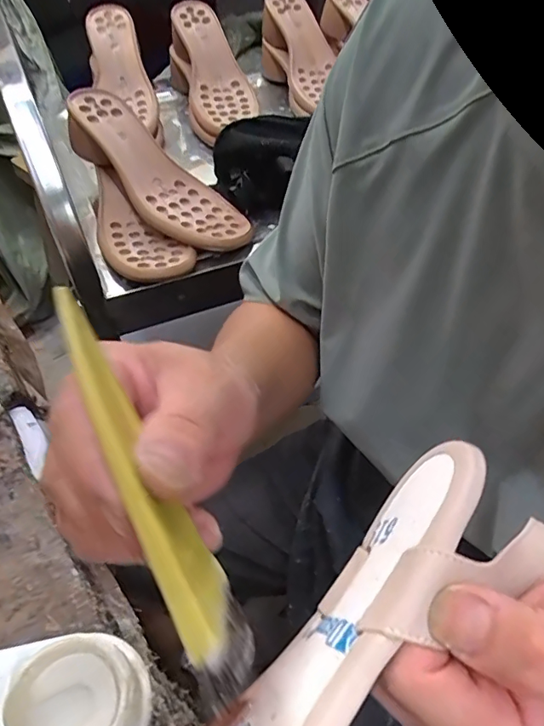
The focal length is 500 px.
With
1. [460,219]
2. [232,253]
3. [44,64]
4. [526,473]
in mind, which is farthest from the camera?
[44,64]

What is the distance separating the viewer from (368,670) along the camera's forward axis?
13.9cm

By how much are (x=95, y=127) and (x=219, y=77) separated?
0.894 feet

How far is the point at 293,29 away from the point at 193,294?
0.53 m

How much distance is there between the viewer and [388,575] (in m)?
0.16

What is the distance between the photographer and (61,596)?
0.34 m

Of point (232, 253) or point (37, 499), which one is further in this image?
point (232, 253)

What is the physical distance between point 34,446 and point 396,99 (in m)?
0.37

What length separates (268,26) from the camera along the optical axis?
80.6 centimetres

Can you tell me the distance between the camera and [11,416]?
0.45 metres

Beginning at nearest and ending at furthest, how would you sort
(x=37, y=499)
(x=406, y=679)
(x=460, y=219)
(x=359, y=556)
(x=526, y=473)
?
(x=406, y=679)
(x=359, y=556)
(x=460, y=219)
(x=526, y=473)
(x=37, y=499)

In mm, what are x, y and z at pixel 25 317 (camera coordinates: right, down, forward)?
(-687, -127, 1419)

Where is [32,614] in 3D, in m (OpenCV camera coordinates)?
(-0.162, 0.170, 0.335)

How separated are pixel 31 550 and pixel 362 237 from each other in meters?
0.32

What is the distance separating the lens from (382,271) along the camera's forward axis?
310mm

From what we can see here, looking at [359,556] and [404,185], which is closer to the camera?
[359,556]

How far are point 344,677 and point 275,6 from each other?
0.92 meters

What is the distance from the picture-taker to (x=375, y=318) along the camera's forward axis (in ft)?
1.08

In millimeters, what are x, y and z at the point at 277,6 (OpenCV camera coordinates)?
(9, -551, 794)

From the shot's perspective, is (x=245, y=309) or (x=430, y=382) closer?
(x=430, y=382)

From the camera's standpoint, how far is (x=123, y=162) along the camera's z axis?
53.5 cm

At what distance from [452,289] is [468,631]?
0.19 m

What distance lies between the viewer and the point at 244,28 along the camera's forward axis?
1776mm
